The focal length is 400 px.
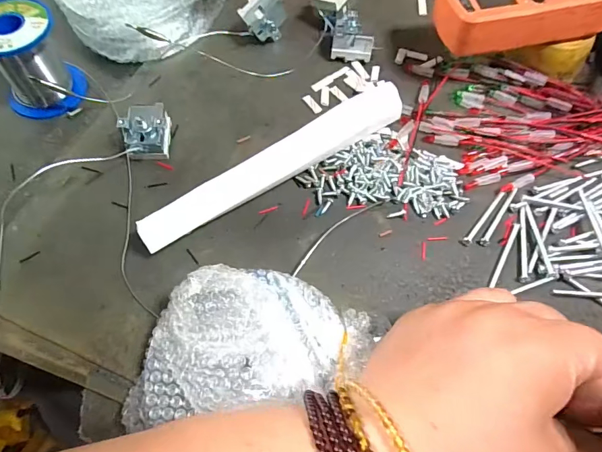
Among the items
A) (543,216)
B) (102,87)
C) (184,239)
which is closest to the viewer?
(184,239)

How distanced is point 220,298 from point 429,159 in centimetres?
20.5

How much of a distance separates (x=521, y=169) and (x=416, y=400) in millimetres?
244

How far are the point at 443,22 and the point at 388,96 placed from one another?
0.078m

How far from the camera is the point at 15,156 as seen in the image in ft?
1.027

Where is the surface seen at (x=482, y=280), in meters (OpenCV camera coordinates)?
(0.123, 0.038, 0.283)

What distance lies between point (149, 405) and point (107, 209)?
0.147 m

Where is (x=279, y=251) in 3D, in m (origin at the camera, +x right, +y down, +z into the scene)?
(-0.016, 0.018, 0.280)

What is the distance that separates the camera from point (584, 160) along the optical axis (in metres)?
0.342

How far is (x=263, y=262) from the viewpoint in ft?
0.891

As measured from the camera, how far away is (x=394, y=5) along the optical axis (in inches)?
17.02

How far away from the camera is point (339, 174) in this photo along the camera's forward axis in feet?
1.043

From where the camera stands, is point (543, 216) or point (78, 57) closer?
point (543, 216)

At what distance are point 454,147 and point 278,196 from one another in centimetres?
14.9

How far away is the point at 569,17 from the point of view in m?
0.333

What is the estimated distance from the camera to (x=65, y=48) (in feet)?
1.184

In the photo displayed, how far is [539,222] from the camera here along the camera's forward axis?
1.017ft

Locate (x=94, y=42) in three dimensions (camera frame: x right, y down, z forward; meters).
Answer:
(-0.184, -0.162, 0.356)

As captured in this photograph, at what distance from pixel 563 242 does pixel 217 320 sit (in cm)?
25.0

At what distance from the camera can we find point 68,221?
280mm

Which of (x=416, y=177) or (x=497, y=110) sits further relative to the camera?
(x=497, y=110)

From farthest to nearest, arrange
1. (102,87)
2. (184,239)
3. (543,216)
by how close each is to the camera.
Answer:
(102,87), (543,216), (184,239)

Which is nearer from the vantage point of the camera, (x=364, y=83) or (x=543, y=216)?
(x=543, y=216)
